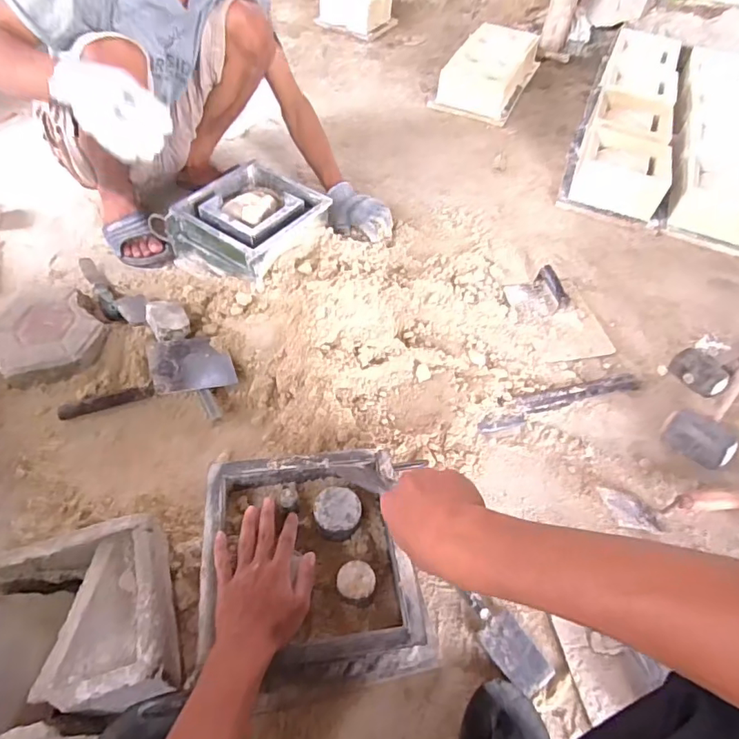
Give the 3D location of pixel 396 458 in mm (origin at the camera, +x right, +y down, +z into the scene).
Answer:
(42, 141, 814)

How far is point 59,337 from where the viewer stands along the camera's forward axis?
2.873 feet

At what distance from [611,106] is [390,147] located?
0.608m

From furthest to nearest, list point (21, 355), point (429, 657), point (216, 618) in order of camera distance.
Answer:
1. point (21, 355)
2. point (429, 657)
3. point (216, 618)

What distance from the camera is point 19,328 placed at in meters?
0.877

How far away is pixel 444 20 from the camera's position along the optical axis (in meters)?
1.873

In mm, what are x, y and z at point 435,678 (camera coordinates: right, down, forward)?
(82, 385, 634)

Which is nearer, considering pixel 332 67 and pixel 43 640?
pixel 43 640

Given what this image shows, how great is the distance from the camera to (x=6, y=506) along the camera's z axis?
2.460 feet

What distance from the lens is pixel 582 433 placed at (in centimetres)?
88.2

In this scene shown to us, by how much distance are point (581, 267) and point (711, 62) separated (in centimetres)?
101.0

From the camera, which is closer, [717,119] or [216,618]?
[216,618]

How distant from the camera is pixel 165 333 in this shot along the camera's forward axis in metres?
0.888

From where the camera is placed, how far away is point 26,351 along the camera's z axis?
0.859m

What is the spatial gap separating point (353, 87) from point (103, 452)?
4.334 feet

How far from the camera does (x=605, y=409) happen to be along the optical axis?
0.923 meters

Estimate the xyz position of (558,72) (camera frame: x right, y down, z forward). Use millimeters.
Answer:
(635, -996, 1712)

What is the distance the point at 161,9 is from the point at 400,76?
970mm

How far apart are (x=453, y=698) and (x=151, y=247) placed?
96.1cm

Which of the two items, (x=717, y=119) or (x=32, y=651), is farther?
(x=717, y=119)

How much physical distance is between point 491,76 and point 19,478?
1474 millimetres

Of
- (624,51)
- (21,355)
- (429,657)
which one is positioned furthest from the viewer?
(624,51)

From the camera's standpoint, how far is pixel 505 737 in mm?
567
